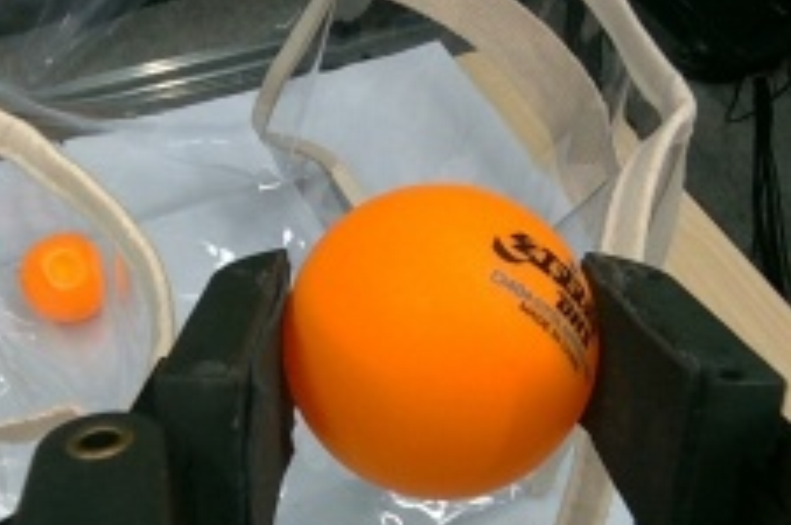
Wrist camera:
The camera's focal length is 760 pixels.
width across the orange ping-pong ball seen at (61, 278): 3.6 cm.
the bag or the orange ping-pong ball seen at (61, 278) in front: The orange ping-pong ball.
